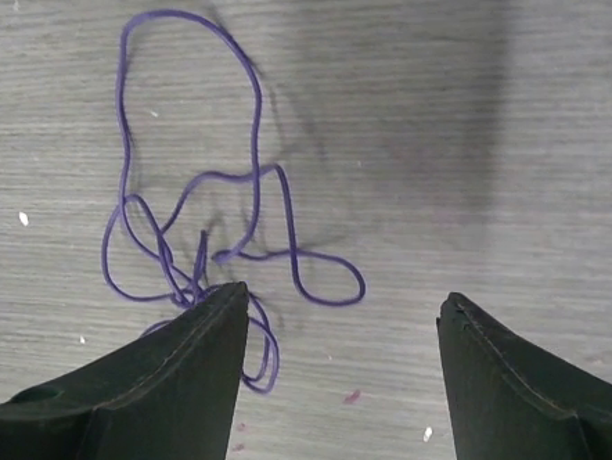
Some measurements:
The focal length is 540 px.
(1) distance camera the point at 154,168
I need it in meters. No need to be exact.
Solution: 0.19
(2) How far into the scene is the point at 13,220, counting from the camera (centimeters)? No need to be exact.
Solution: 23
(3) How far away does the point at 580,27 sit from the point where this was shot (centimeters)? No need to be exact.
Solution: 13
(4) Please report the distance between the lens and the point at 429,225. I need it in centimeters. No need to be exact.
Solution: 17
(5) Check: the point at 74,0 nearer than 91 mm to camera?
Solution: No.
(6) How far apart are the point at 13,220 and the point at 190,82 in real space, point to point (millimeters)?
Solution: 106
